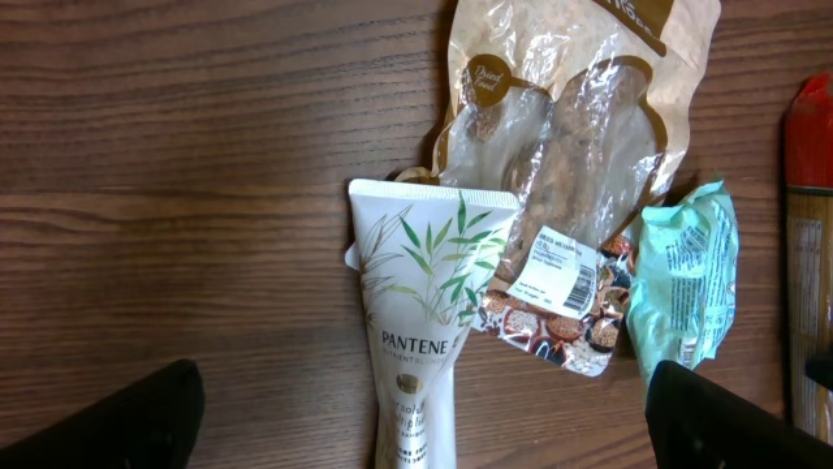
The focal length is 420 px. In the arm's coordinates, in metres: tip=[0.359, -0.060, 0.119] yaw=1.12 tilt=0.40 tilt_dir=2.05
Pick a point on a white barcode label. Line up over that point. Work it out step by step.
White barcode label: at (553, 285)
Spot straight below the gripper: (361, 273)
Error right in the image: about 0.098 m
Error up in the image: about -0.010 m
Image right, in the arm's axes = (cos(yaw), sin(yaw)) = (cos(1.12), sin(1.12)) = (0.436, 0.900)
Image up, in the arm's axes = (-sin(yaw), cos(yaw)) = (-0.900, 0.436)
Move = error right * image right + error up * image up = 0.098 * (0.436, 0.900) + (-0.010) * (-0.900, 0.436) = (0.052, 0.084) m
New position = tip + move = (0.359, -0.060) + (0.052, 0.084) = (0.411, 0.024) m
Length of the move = sqrt(0.052^2 + 0.084^2) = 0.099 m
Lined up before the move (within 0.02 m)? 0.099 >= 0.02, so no
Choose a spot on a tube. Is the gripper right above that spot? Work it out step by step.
Tube: at (432, 229)
Spot straight below the gripper: (361, 273)
Error right in the image: about 0.033 m
Error up in the image: about 0.021 m
Image right, in the arm's axes = (cos(yaw), sin(yaw)) = (cos(1.12), sin(1.12)) = (0.436, 0.900)
Image up, in the arm's axes = (-sin(yaw), cos(yaw)) = (-0.900, 0.436)
Move = error right * image right + error up * image up = 0.033 * (0.436, 0.900) + 0.021 * (-0.900, 0.436) = (-0.005, 0.039) m
New position = tip + move = (0.359, -0.060) + (-0.005, 0.039) = (0.354, -0.021) m
Length of the move = sqrt((-0.005)^2 + 0.039^2) = 0.039 m
Lined up (within 0.02 m)? 0.039 >= 0.02, so no
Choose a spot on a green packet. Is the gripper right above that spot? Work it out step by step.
Green packet: at (681, 314)
Spot straight below the gripper: (361, 273)
Error right in the image: about 0.181 m
Error up in the image: about -0.031 m
Image right, in the arm's axes = (cos(yaw), sin(yaw)) = (cos(1.12), sin(1.12)) = (0.436, 0.900)
Image up, in the arm's axes = (-sin(yaw), cos(yaw)) = (-0.900, 0.436)
Move = error right * image right + error up * image up = 0.181 * (0.436, 0.900) + (-0.031) * (-0.900, 0.436) = (0.107, 0.149) m
New position = tip + move = (0.359, -0.060) + (0.107, 0.149) = (0.466, 0.089) m
Length of the move = sqrt(0.107^2 + 0.149^2) = 0.183 m
Lined up (within 0.02 m)? 0.183 >= 0.02, so no
